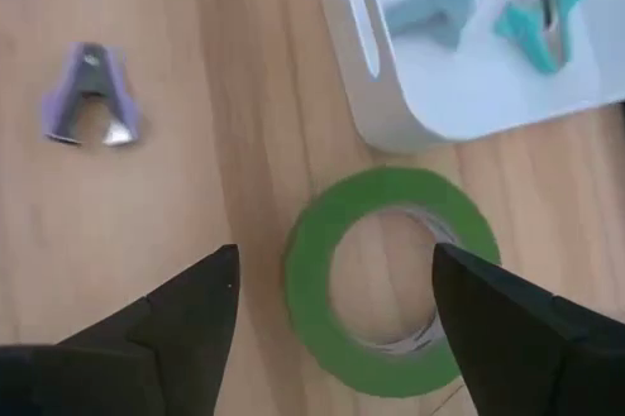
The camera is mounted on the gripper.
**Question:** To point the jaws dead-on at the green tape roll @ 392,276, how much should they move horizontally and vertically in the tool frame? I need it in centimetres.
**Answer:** 4.3 centimetres right and 7.6 centimetres down

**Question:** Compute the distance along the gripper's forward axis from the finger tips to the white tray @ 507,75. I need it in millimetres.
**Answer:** 178 millimetres

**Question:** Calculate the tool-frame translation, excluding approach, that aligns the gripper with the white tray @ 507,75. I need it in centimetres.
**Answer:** 12.3 centimetres right and 3.4 centimetres up

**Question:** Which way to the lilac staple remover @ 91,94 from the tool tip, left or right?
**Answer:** left

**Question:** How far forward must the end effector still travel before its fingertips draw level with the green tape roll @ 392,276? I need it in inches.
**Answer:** 4.5 inches

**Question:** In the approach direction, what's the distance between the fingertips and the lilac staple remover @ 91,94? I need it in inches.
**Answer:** 4.9 inches

